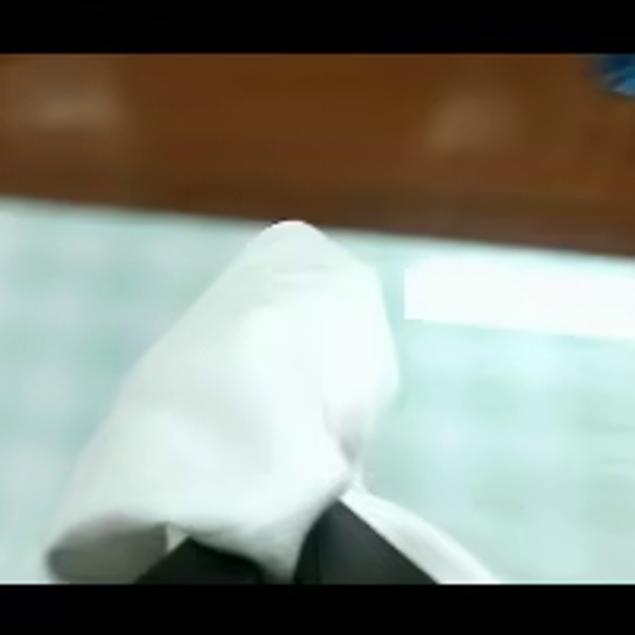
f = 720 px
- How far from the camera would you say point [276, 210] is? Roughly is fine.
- 0.66 m
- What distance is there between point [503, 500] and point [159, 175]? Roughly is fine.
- 0.42 m
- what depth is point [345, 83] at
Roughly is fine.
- 0.74 m
